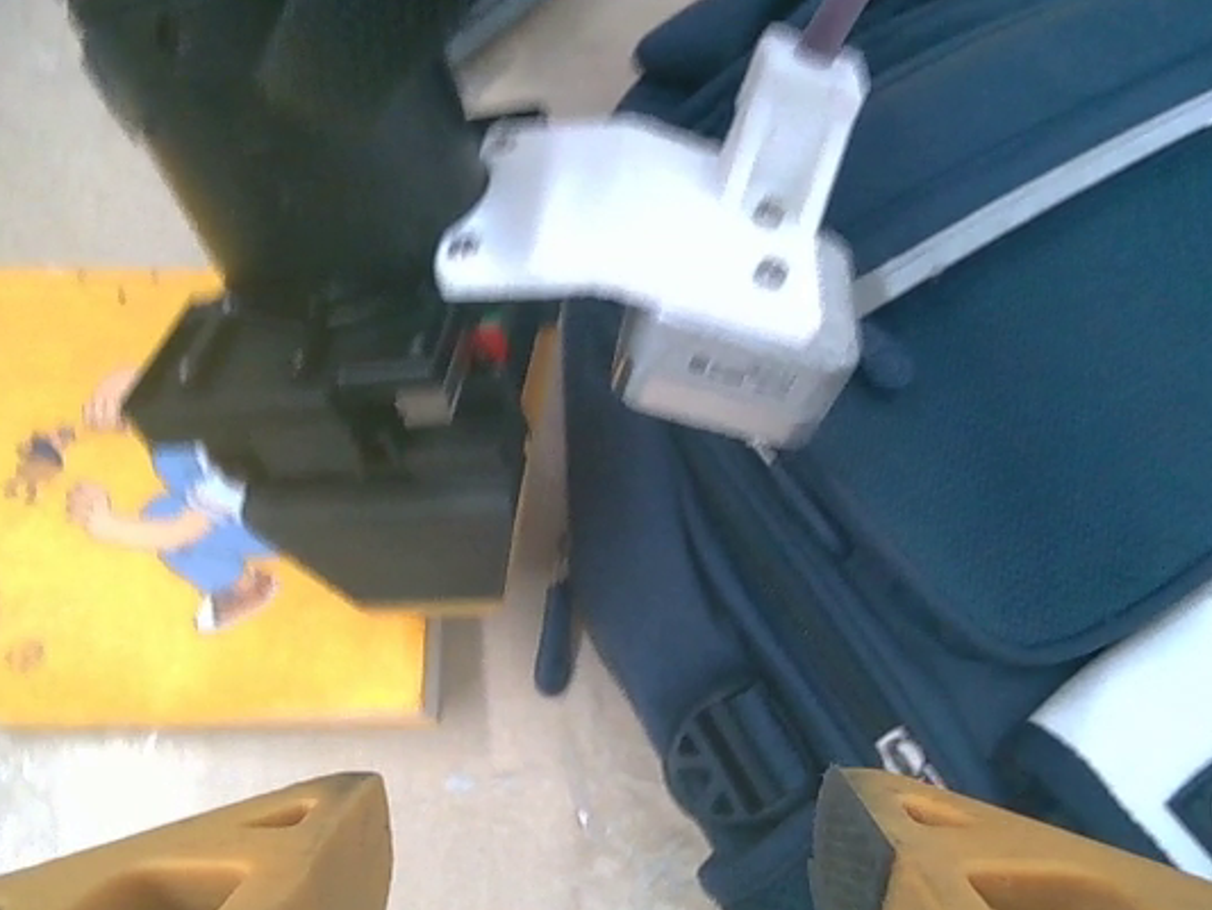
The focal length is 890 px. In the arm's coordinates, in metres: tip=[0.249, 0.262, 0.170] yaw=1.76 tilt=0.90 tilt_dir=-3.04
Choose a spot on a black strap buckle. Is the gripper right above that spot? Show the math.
Black strap buckle: pixel (733, 749)
Going straight down, the gripper lands at: (557, 875)
Offset right in the picture ≈ 0.037 m
Offset up in the picture ≈ 0.025 m
Picture right, in the arm's axes = (cos(yaw), sin(yaw)) = (cos(1.76), sin(1.76)) = (-0.188, 0.982)
Picture up, in the arm's axes = (-sin(yaw), cos(yaw)) = (-0.982, -0.188)
Move = offset right * picture right + offset up * picture up = 0.037 * (-0.188, 0.982) + 0.025 * (-0.982, -0.188) = (-0.032, 0.032) m
Goal = tip + move = (0.249, 0.262) + (-0.032, 0.032) = (0.217, 0.294) m
Length of the move = sqrt((-0.032)^2 + 0.032^2) = 0.045 m
Lined up (within 0.02 m)? 0.045 >= 0.02, so no
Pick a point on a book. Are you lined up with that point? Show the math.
Book: pixel (87, 519)
Going straight down, the gripper lands at: (557, 875)
Offset right in the picture ≈ -0.138 m
Offset up in the picture ≈ 0.094 m
Picture right, in the arm's axes = (cos(yaw), sin(yaw)) = (cos(1.76), sin(1.76)) = (-0.188, 0.982)
Picture up, in the arm's axes = (-sin(yaw), cos(yaw)) = (-0.982, -0.188)
Move = offset right * picture right + offset up * picture up = -0.138 * (-0.188, 0.982) + 0.094 * (-0.982, -0.188) = (-0.066, -0.153) m
Goal = tip + move = (0.249, 0.262) + (-0.066, -0.153) = (0.183, 0.109) m
Length of the move = sqrt((-0.066)^2 + (-0.153)^2) = 0.167 m
Lined up (within 0.02 m)? 0.167 >= 0.02, so no
